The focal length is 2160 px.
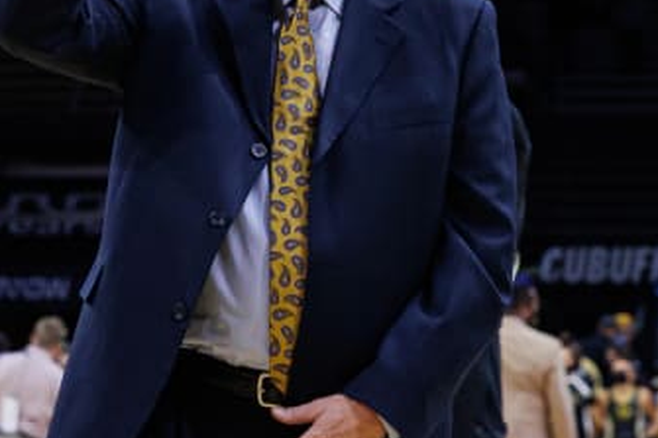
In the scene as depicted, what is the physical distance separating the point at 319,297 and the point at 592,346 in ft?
53.5

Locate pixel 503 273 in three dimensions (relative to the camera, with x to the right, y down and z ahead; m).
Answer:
(0.27, 0.08, 3.31)

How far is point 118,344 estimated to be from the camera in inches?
125

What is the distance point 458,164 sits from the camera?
3.34 metres

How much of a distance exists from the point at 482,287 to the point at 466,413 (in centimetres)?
359

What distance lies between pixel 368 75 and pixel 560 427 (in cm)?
678

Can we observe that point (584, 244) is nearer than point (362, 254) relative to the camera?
No

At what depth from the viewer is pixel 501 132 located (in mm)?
3375

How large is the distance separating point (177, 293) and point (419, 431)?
41cm

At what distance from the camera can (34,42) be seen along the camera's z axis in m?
3.09

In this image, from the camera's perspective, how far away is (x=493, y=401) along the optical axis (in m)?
6.88

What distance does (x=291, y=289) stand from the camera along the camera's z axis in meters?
3.22

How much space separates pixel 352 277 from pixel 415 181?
179mm

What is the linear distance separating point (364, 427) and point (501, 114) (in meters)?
0.56

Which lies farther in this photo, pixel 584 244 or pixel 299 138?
pixel 584 244

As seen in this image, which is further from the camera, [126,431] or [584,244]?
[584,244]

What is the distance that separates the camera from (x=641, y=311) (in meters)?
22.6

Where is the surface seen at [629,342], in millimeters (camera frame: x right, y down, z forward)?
(2823, 1162, 20357)

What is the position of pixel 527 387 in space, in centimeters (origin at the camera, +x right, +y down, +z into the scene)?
(91, 77, 990)

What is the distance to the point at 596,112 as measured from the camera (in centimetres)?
2580

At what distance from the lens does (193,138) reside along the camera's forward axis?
10.6ft
